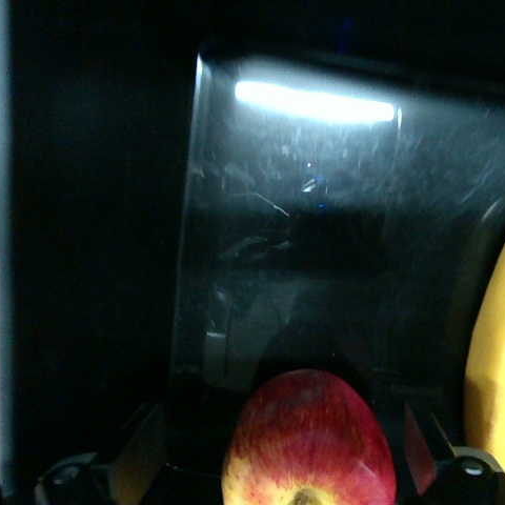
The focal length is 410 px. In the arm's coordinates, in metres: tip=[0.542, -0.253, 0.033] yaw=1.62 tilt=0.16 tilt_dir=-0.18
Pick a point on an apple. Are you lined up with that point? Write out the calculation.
Apple: pixel (310, 443)
Going straight down, the gripper lands at: (287, 411)
Offset right in the picture ≈ 0.010 m
Offset up in the picture ≈ -0.002 m
Picture right, in the arm's axes = (cos(yaw), sin(yaw)) = (cos(1.62), sin(1.62)) = (-0.049, 0.999)
Picture up, in the arm's axes = (-sin(yaw), cos(yaw)) = (-0.999, -0.049)
Move = offset right × picture right + offset up × picture up = 0.010 × (-0.049, 0.999) + (-0.002) × (-0.999, -0.049) = (0.002, 0.010) m
Goal = tip + move = (0.542, -0.253) + (0.002, 0.010) = (0.544, -0.243) m
Length of the move = √(0.002² + 0.010²) = 0.010 m
Lined up (within 0.02 m)? 0.010 < 0.02, so yes
